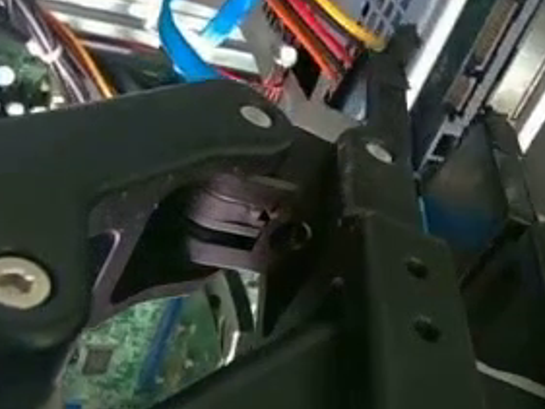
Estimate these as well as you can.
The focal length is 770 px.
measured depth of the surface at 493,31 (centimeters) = 19.3
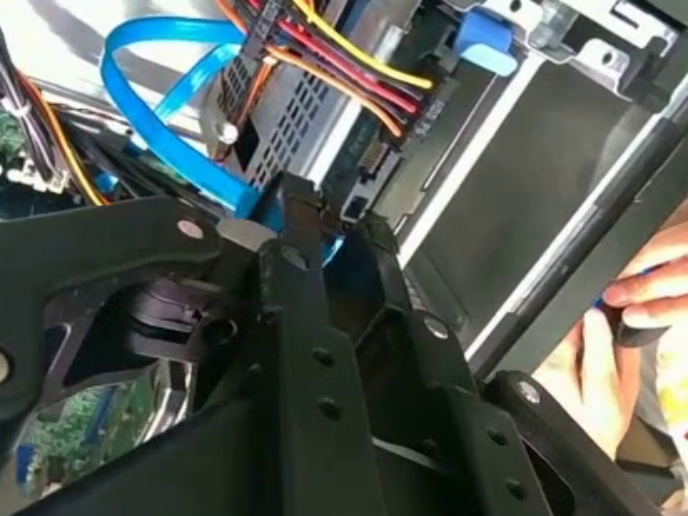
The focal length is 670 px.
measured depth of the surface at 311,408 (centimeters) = 7.9
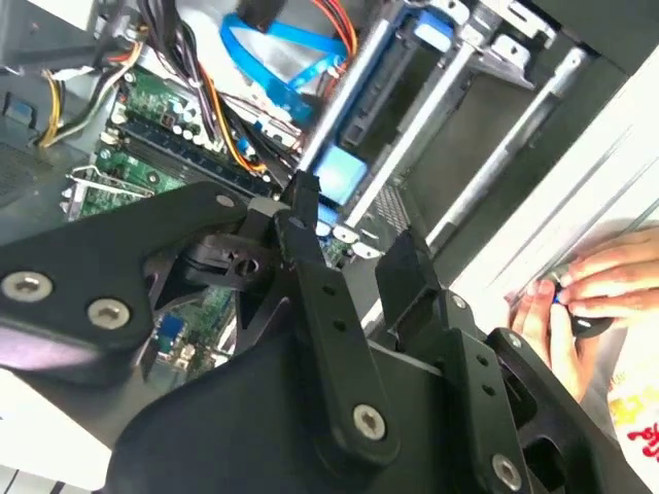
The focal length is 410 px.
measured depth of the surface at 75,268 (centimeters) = 6.6
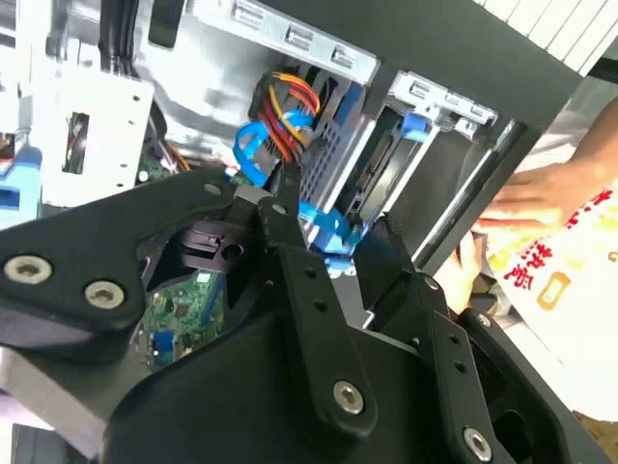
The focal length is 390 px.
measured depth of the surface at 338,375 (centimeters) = 6.5
